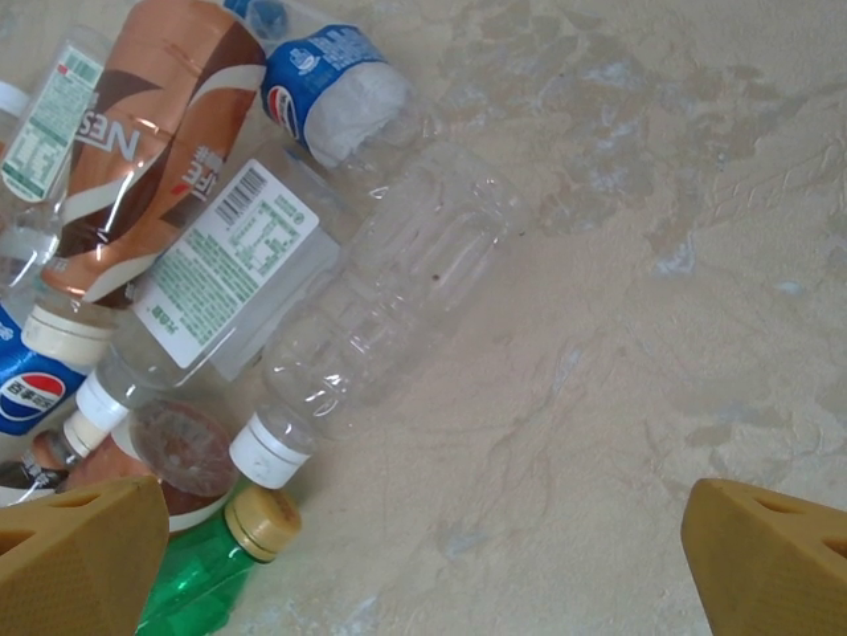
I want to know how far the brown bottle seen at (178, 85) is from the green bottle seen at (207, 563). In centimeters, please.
Roughly 19.5 centimeters.

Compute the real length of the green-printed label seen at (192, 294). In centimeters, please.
Best guess, 9.1 centimeters.

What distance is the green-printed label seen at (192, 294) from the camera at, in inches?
9.5 inches, roughly.

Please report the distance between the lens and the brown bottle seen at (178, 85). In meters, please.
It's about 0.210 meters away.

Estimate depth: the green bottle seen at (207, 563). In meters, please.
Depth: 0.211 meters.

